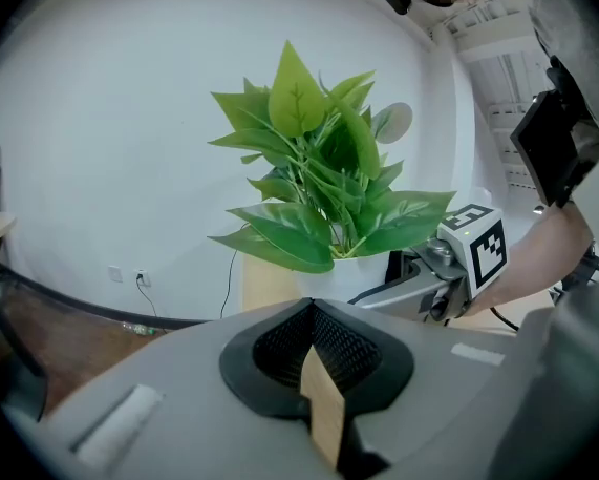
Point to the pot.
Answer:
(355, 276)

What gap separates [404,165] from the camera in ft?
2.85

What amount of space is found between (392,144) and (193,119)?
1.08 m

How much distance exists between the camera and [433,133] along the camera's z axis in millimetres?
815

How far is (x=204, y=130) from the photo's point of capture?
512 mm

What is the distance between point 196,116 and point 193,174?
0.25 metres

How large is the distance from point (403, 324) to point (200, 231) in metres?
0.77

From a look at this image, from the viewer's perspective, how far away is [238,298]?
82.1cm

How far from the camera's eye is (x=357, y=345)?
0.07 meters

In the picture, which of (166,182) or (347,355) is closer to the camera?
(347,355)

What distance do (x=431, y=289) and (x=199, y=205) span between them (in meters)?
0.77

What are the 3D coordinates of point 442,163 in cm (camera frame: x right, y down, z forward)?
(103.4, -54.2, 82.0)

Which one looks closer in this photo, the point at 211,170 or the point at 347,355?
the point at 347,355

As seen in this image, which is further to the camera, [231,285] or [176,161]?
[231,285]

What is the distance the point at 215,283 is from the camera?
2.505 feet

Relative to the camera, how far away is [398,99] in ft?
2.27

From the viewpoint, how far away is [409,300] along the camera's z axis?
0.11m

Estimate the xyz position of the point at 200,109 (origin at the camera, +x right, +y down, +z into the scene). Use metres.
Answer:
(-0.416, -0.523, 0.473)
